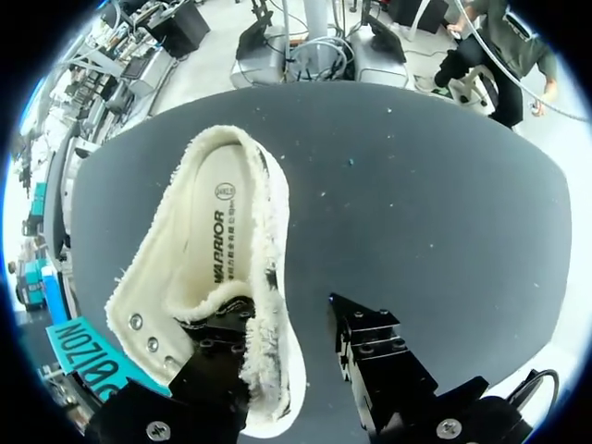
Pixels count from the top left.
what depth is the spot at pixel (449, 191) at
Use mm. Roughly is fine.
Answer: 133 mm
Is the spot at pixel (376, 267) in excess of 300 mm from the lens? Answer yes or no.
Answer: no
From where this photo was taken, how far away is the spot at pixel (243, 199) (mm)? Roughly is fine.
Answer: 106 mm
